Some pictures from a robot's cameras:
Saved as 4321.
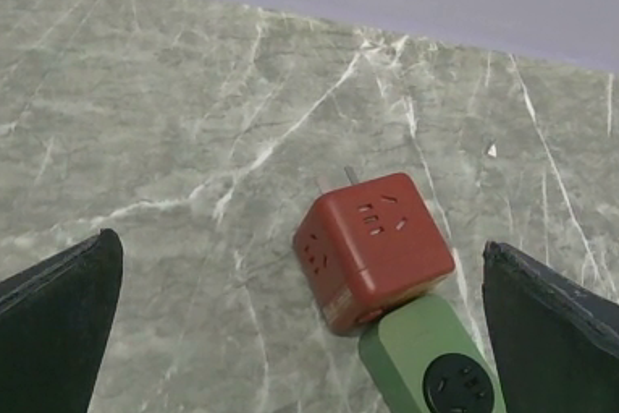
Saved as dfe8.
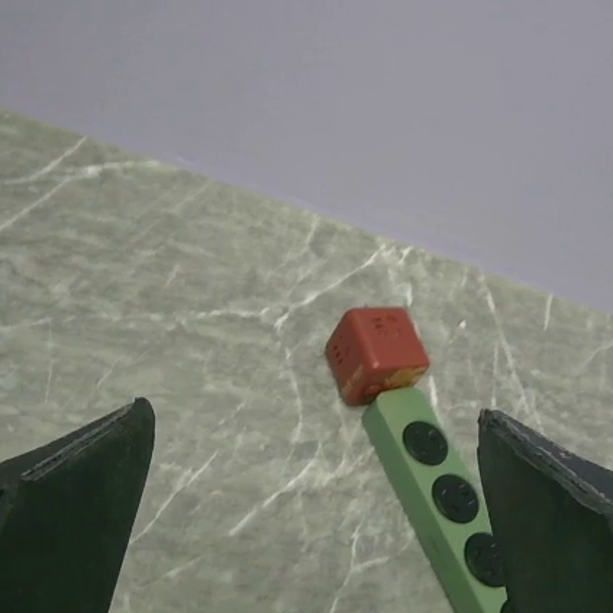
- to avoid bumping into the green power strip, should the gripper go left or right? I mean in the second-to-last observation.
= left
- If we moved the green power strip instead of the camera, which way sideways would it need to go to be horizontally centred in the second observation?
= left
